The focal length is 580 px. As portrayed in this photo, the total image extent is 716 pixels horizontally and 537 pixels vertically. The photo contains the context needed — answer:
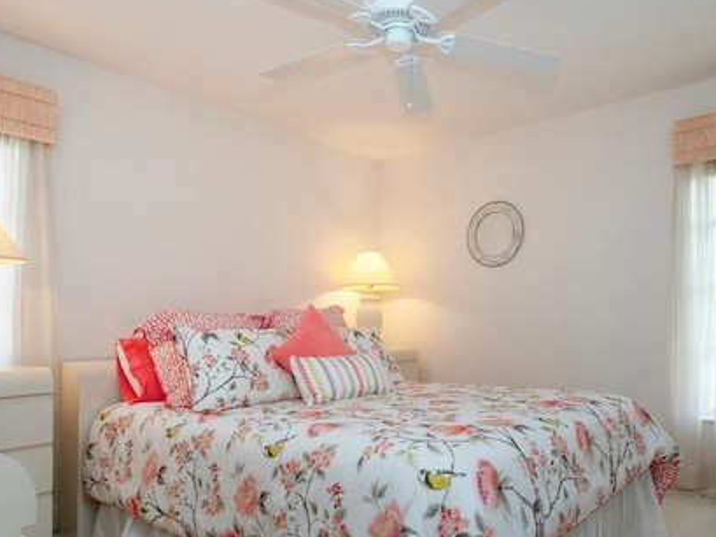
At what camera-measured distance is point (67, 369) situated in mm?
2845

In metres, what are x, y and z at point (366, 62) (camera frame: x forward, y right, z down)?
(3.16, 0.05, -1.08)

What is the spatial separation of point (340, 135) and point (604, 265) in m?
2.08

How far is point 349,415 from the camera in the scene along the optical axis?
6.94 ft

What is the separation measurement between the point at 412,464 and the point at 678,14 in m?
2.39

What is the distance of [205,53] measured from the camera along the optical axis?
313 cm

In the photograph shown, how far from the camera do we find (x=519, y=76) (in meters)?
3.32

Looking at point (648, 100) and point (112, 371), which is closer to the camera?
point (112, 371)

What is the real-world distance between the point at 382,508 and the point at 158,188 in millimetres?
2605

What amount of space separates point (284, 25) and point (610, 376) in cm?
279

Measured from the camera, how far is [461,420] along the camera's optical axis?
1950mm

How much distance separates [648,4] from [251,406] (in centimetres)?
244

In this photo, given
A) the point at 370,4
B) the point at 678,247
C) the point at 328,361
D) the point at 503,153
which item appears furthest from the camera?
the point at 503,153

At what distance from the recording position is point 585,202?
12.6ft

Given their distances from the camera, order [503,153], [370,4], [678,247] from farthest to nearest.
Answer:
[503,153], [678,247], [370,4]

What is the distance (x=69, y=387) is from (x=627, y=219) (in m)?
3.30

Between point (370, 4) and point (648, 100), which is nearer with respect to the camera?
point (370, 4)

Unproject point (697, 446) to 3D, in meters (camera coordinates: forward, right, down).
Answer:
(3.23, 2.00, 1.05)

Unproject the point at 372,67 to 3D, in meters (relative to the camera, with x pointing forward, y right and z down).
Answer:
(3.21, 0.08, -1.08)

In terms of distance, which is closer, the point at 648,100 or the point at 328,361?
the point at 328,361

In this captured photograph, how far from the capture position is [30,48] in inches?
122

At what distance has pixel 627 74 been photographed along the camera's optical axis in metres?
3.27

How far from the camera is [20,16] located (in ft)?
9.28
